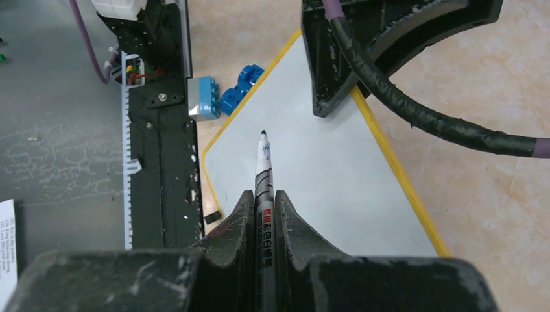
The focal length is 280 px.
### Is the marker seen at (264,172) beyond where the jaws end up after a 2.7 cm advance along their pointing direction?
No

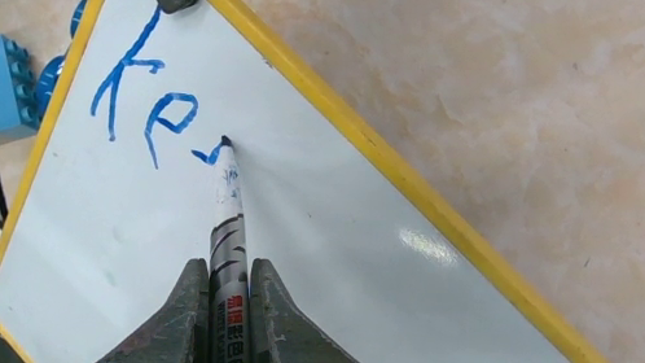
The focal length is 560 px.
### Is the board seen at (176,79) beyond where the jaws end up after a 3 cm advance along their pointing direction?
Yes

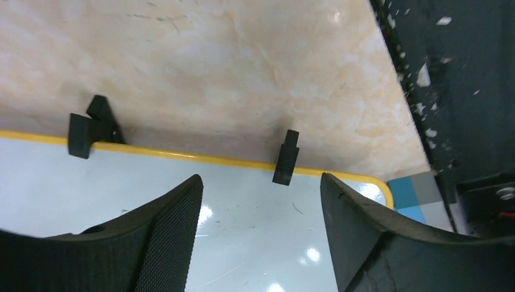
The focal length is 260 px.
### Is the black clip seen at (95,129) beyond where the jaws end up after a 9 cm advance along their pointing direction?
No

